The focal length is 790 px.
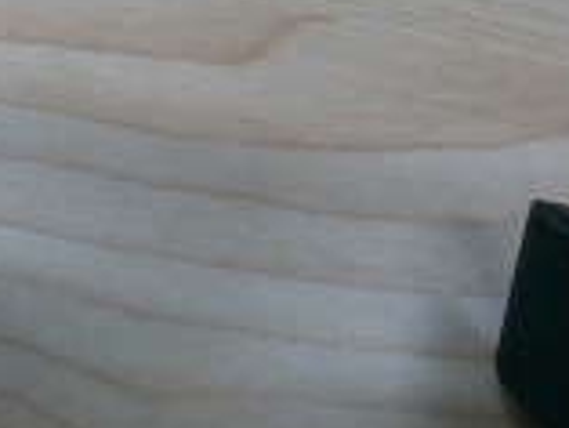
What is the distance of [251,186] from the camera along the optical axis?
0.12 m

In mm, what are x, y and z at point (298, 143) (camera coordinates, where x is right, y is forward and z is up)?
(2, 119, 10)

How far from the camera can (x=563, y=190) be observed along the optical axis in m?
0.12

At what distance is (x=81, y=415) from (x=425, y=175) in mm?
60

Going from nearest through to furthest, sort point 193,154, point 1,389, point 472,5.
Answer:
point 1,389 → point 193,154 → point 472,5

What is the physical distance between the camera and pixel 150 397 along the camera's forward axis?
0.321 feet

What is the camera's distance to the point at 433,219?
0.386 ft

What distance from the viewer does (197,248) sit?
0.356 ft

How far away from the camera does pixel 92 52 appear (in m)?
0.12

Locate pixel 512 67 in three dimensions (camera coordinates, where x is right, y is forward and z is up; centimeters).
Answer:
(3.4, 13.3, 2.3)

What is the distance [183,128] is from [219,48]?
1.6 cm

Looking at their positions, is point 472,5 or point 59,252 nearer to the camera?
point 59,252

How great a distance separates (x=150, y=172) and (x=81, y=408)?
3.5cm

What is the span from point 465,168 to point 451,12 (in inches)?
1.17

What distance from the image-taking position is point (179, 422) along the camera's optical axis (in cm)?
9.7

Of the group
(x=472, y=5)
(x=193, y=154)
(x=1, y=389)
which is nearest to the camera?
(x=1, y=389)

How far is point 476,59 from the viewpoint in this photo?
0.436ft

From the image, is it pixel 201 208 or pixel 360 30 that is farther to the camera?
pixel 360 30

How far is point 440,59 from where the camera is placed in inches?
5.19

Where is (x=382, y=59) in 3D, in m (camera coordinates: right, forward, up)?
(0.014, 0.130, 0.024)

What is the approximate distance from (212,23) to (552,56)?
2.11 inches

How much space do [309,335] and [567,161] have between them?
0.159 ft

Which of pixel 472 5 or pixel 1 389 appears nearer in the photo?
pixel 1 389
